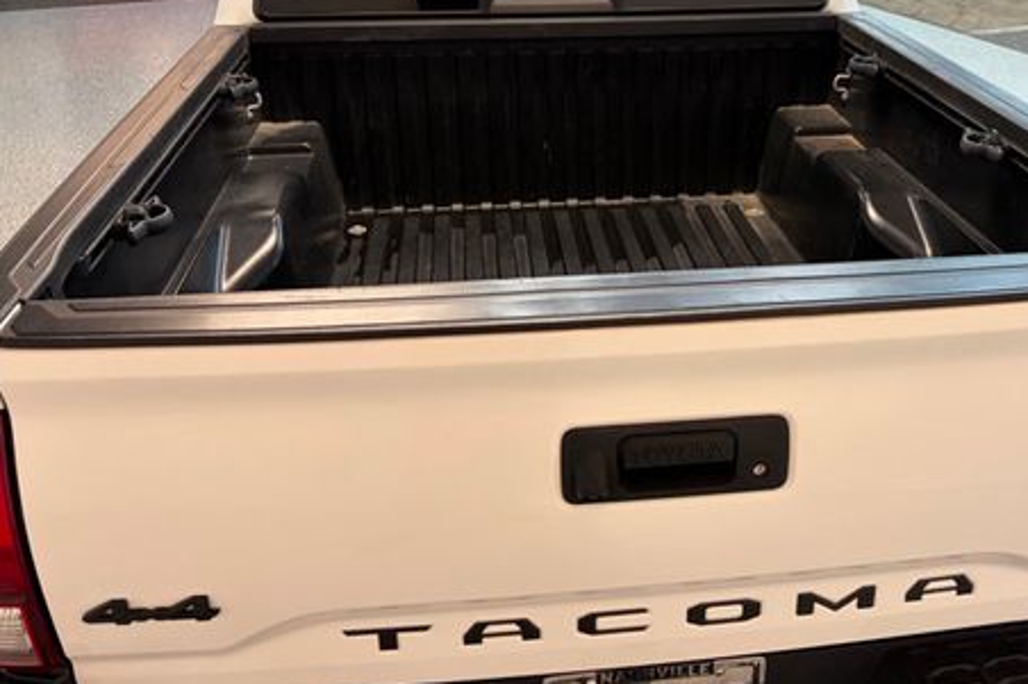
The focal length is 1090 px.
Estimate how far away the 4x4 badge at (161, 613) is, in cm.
132.5
